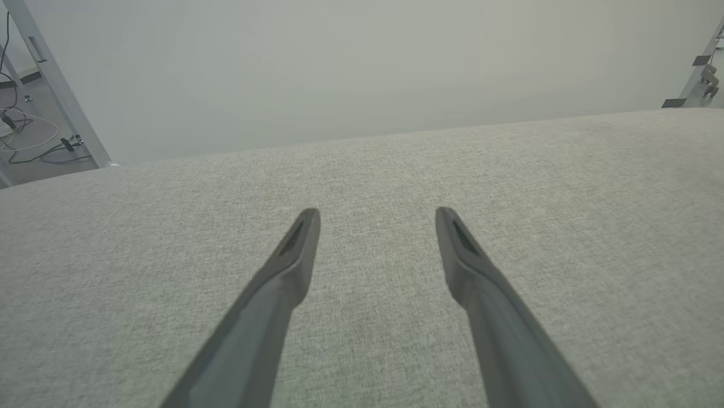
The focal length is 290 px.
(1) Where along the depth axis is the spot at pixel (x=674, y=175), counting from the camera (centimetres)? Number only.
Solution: 22.5
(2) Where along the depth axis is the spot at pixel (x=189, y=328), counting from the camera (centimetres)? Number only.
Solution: 13.6
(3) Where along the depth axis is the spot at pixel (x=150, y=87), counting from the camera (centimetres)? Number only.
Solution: 46.0
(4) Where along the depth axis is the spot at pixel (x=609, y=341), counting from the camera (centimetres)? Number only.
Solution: 12.4
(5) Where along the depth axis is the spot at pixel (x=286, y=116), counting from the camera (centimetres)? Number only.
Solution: 51.4
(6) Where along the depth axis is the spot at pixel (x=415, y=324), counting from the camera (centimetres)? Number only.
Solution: 13.4
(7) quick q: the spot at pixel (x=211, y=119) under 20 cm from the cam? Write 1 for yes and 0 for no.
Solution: 0
